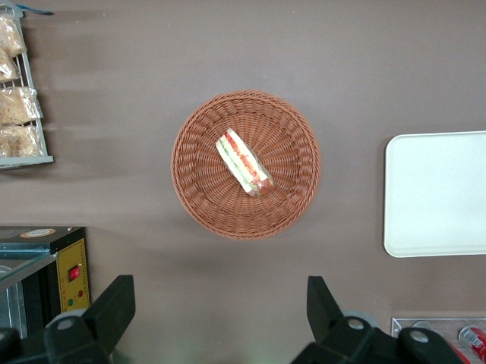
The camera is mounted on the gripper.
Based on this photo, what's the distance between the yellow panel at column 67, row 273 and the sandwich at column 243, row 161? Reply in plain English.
Straight-line distance, the yellow panel to the sandwich: 0.421 m.

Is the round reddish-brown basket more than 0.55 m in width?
no

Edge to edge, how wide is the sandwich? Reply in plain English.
The real width of the sandwich is roughly 0.052 m.

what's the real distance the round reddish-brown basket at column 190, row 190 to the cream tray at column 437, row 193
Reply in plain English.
The round reddish-brown basket and the cream tray sit about 0.524 m from each other.

